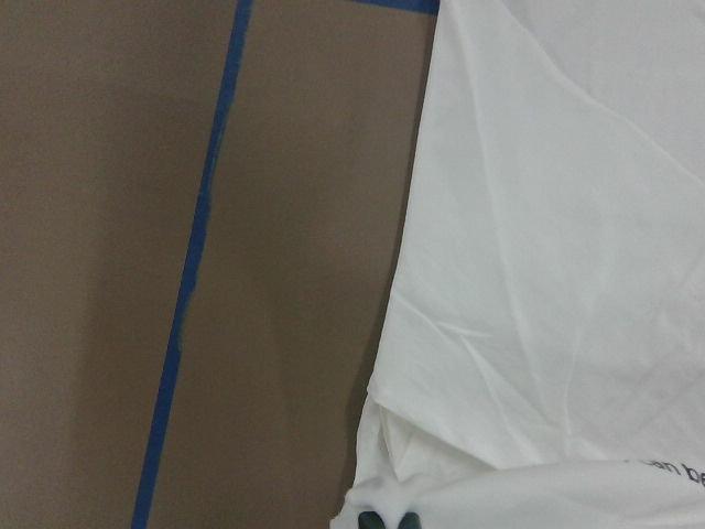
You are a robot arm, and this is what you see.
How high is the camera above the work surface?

31 cm

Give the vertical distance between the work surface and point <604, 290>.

0 cm

